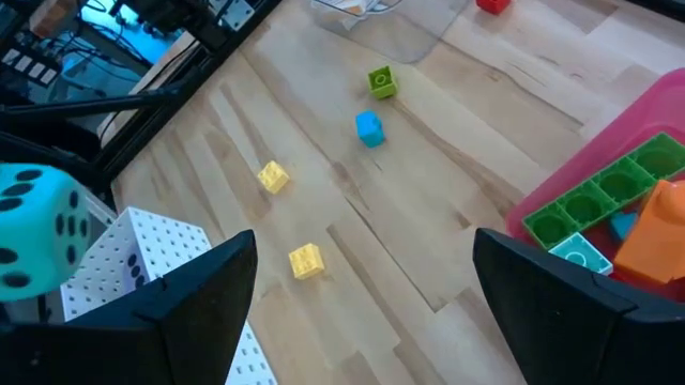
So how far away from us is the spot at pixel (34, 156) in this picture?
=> 58.0 cm
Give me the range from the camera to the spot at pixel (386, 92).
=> 44.0 cm
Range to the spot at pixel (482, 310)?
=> 32.6 cm
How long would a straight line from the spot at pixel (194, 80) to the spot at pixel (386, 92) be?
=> 39.7 cm
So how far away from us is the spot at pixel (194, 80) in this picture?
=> 64.4 cm
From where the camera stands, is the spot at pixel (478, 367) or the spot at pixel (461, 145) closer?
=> the spot at pixel (478, 367)
